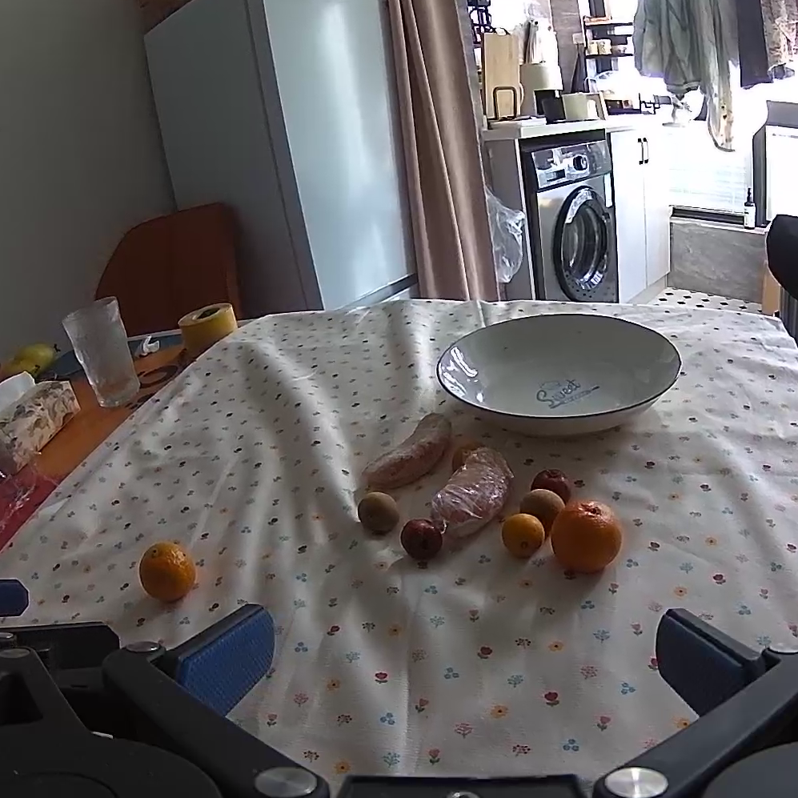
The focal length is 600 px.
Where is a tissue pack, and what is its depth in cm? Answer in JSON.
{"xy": [26, 417], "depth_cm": 56.7}
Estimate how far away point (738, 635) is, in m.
0.283
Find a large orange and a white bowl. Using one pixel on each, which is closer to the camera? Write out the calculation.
Large orange: pixel (586, 537), depth ≈ 32.6 cm
White bowl: pixel (558, 373), depth ≈ 54.0 cm
Depths: 32.6 < 54.0
Answer: large orange
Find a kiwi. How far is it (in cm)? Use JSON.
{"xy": [378, 513], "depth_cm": 38.4}
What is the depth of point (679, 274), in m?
2.794
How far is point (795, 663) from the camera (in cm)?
7.9
